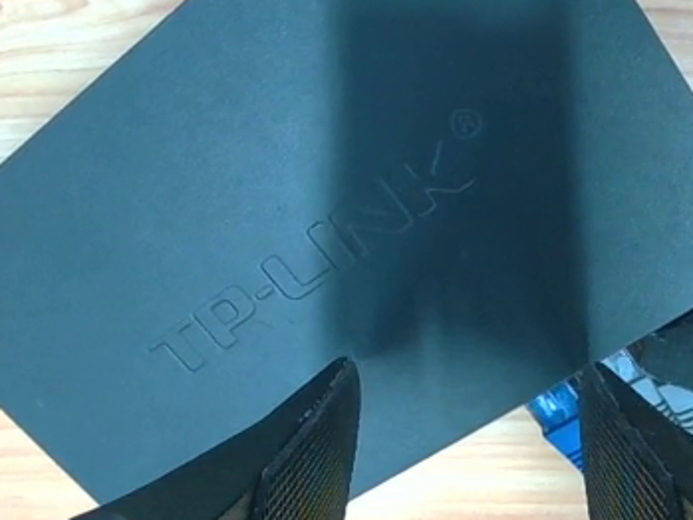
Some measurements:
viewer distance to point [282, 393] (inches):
6.5
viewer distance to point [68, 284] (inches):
6.5
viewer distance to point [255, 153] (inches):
5.7
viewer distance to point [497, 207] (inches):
5.4
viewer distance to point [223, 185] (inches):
5.9
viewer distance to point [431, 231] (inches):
5.6
